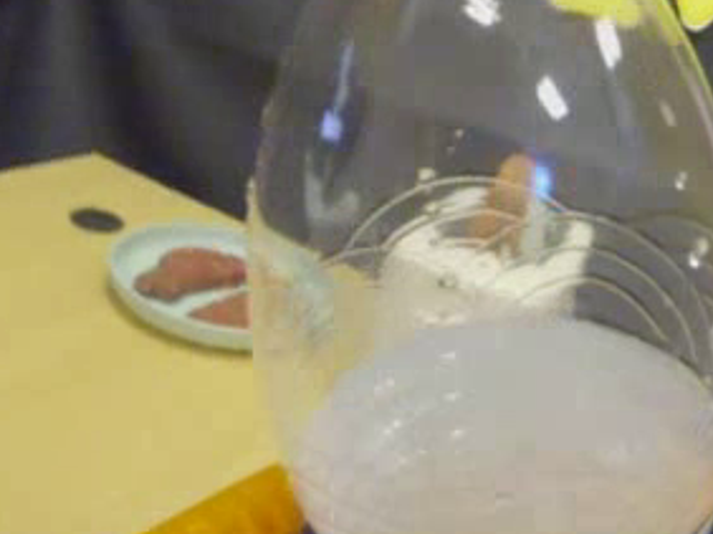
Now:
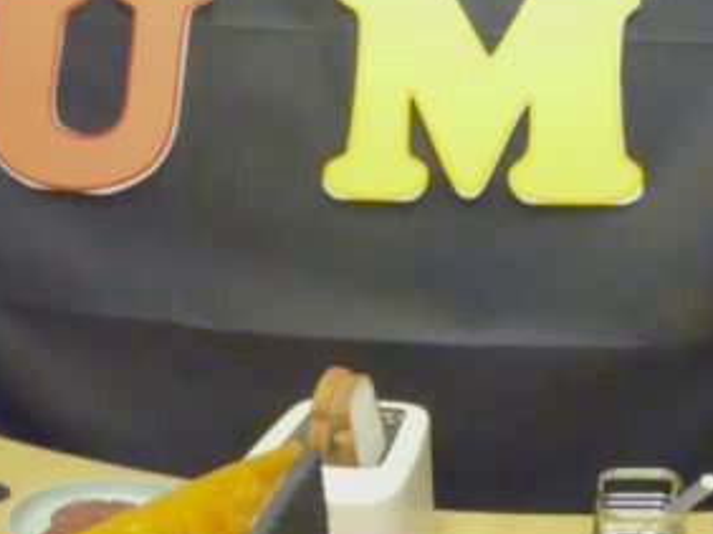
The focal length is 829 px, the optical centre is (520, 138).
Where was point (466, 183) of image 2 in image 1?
[693, 15]
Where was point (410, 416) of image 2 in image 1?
[576, 228]
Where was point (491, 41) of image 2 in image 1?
out of view
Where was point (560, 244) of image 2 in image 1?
out of view
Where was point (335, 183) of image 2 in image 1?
out of view
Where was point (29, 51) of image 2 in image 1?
out of view
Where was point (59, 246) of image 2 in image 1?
out of view
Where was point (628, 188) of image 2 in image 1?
out of view
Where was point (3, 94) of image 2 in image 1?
out of view
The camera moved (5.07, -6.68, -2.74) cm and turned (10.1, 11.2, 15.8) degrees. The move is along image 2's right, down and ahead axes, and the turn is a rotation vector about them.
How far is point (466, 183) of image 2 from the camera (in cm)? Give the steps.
Match in image 1: (693, 15)
Lens distortion: too large to triangulate
Estimated depth ≈ 91.4 cm
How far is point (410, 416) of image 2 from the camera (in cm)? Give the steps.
Match in image 1: (576, 228)
Lens distortion: too large to triangulate
Estimated depth ≈ 69.1 cm
